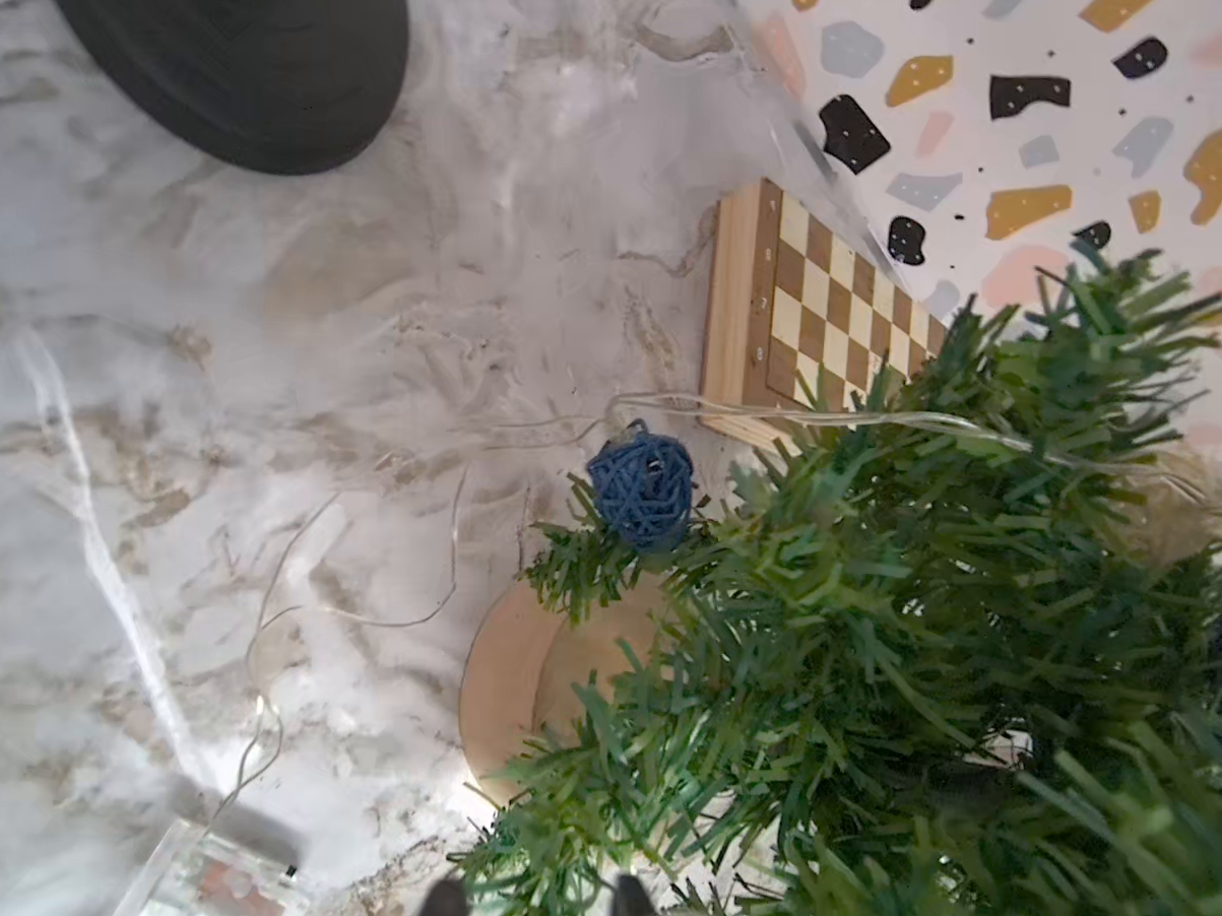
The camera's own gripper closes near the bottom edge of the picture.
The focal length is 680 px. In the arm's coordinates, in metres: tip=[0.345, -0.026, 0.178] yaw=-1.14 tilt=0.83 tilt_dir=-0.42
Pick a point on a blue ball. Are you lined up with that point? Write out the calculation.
Blue ball: at (640, 481)
Going straight down, the gripper lands at: (223, 707)
Offset right in the image ≈ 0.076 m
Offset up in the image ≈ 0.064 m
Image right, in the arm's axes = (cos(yaw), sin(yaw)) = (cos(-1.14), sin(-1.14)) = (0.418, -0.909)
Image up, in the arm's axes = (-sin(yaw), cos(yaw)) = (0.909, 0.418)
Move = offset right * image right + offset up * image up = 0.076 * (0.418, -0.909) + 0.064 * (0.909, 0.418) = (0.090, -0.042) m
New position = tip + move = (0.345, -0.026) + (0.090, -0.042) = (0.435, -0.068) m
Distance to move = sqrt(0.090^2 + (-0.042)^2) = 0.099 m
Lined up (within 0.02 m)? 0.099 >= 0.02, so no
